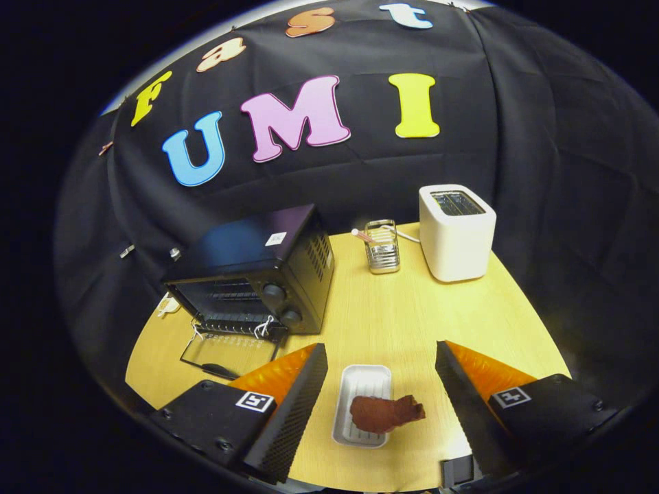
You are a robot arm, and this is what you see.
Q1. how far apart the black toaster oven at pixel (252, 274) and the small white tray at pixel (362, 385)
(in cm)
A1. Approximately 23.9 cm.

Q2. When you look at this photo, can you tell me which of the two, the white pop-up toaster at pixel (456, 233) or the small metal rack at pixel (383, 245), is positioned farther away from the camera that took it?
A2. The small metal rack.

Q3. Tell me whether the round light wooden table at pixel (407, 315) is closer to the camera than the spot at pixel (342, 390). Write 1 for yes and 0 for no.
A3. 0

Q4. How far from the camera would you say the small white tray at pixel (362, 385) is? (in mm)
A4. Approximately 250 mm.

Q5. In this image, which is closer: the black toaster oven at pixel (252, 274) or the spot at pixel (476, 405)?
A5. The spot at pixel (476, 405).

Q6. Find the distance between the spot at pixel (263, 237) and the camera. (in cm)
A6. Approximately 40.0 cm.

